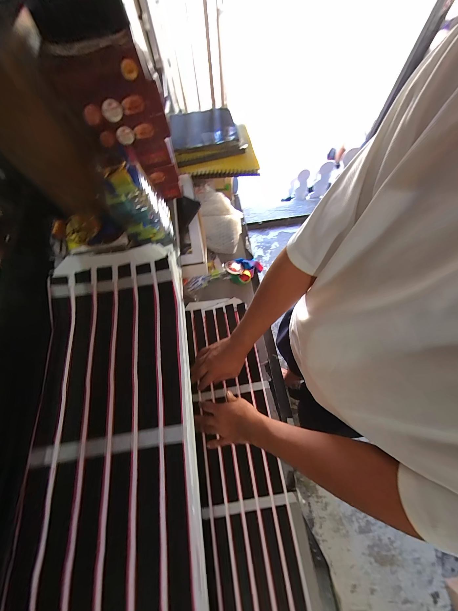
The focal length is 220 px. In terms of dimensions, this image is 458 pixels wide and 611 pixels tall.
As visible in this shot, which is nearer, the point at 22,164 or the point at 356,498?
the point at 356,498

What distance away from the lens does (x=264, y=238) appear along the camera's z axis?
1690 mm

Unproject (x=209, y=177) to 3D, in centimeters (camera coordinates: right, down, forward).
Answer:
(-6.0, -39.0, 66.4)

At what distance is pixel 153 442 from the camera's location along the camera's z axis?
28.2 centimetres

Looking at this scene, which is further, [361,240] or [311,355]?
[311,355]

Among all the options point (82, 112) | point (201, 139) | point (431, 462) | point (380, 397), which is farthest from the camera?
point (201, 139)

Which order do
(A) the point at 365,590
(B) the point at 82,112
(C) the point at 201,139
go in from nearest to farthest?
(B) the point at 82,112 → (C) the point at 201,139 → (A) the point at 365,590

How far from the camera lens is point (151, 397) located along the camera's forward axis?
41.5cm

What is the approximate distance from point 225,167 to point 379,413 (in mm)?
720

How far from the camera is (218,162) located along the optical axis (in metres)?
0.675

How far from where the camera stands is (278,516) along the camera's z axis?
19.16 inches

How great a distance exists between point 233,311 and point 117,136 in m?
0.480

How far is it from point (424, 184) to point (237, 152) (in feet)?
2.077

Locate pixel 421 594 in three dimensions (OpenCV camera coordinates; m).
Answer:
(0.893, 1.345, 1.011)

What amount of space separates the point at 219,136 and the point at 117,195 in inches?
20.39

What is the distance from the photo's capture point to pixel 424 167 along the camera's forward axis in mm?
194

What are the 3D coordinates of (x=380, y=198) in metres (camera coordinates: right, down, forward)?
(0.160, -0.112, 0.229)

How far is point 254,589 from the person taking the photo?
44.9 cm

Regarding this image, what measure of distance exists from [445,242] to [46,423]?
50.6 centimetres

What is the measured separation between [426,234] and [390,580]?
5.564 ft

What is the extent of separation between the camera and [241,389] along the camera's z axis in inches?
23.14

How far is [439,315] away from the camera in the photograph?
199 millimetres
